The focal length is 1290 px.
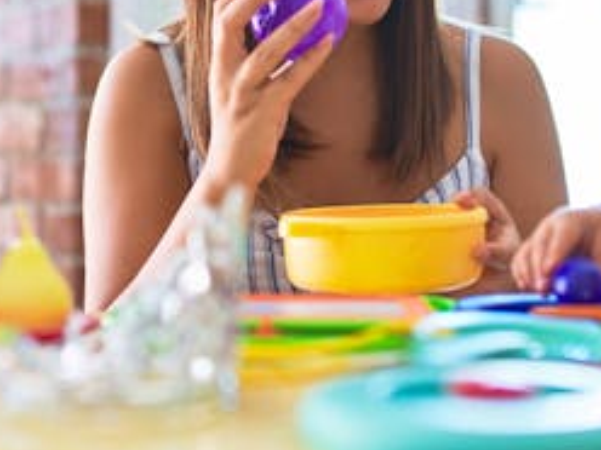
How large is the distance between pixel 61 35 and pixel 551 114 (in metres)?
0.91

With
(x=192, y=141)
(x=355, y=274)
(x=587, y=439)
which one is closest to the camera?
(x=587, y=439)

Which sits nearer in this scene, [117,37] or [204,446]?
[204,446]

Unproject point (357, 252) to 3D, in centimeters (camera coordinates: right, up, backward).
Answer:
(4, -2, -91)

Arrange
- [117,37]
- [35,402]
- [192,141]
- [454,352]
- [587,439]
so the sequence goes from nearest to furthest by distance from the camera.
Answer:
[587,439], [35,402], [454,352], [192,141], [117,37]

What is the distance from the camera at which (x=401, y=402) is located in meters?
0.52

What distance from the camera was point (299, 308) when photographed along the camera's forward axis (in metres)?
0.80

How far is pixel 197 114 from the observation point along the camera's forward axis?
129 centimetres

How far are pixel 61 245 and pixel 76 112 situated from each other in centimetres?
21

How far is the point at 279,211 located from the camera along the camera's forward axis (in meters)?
1.25

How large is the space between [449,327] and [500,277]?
18.0 inches

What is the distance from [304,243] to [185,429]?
0.41 metres

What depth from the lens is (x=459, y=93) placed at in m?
1.37

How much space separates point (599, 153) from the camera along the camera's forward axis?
327 cm

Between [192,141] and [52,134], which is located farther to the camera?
[52,134]

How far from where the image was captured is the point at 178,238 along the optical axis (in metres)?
1.07

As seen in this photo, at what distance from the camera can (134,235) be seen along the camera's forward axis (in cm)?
126

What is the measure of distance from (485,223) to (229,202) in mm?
406

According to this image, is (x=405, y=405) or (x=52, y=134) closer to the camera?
(x=405, y=405)

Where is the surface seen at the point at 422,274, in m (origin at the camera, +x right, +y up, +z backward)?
(0.09, -0.03, -0.90)

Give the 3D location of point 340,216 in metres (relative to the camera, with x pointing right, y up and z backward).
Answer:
(0.03, 0.01, -0.99)

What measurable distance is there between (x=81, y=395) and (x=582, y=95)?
285 cm

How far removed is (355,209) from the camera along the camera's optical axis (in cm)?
105
